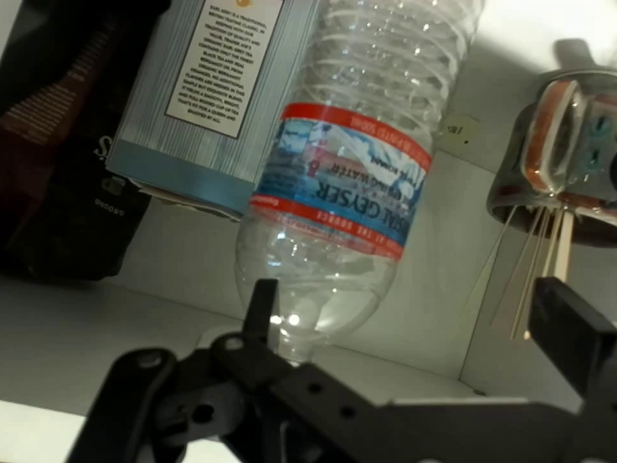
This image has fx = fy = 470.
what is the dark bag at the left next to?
the dark bag is next to a light blue box.
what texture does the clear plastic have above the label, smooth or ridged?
ridged
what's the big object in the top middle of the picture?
a clear plastic water bottle
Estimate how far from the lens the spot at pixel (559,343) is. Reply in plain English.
The range from the camera to the spot at pixel (559,343) is 0.140 m.
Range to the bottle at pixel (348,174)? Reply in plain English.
The depth of the bottle at pixel (348,174) is 0.157 m.
